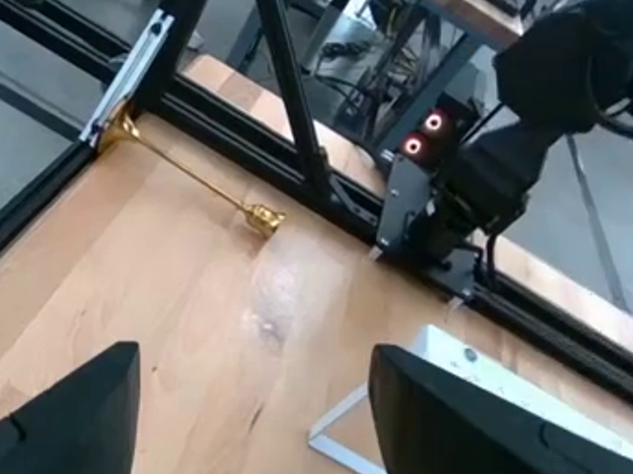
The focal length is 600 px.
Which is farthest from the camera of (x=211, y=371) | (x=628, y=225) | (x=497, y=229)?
(x=628, y=225)

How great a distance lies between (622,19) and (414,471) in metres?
0.365

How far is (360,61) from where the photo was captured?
2.882m

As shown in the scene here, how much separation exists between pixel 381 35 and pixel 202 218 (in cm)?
275.4

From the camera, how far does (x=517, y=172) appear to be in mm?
638

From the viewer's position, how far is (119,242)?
50.2 centimetres

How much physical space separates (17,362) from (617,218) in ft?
12.806

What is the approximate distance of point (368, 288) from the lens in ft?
2.117

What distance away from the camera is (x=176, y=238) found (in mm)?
542

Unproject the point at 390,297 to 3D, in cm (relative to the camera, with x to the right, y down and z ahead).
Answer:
(7.4, 6.5, 65.5)

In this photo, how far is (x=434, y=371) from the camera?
0.096 metres

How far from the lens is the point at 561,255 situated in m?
3.142

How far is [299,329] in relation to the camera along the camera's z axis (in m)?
0.550

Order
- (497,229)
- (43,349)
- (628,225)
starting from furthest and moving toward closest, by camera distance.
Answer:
(628,225), (497,229), (43,349)

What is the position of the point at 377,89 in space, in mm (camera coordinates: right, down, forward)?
(241, -622, 2659)

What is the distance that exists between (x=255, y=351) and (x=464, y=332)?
0.274 metres

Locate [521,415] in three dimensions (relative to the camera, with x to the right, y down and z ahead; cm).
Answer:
(2.6, 2.3, 8.1)

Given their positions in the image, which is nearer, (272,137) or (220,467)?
(220,467)

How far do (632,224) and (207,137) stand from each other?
3.721 metres

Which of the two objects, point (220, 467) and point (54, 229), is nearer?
point (220, 467)

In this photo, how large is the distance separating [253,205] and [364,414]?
23.5 cm

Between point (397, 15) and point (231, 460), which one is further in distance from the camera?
point (397, 15)

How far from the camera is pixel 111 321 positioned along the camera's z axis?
44.4 cm
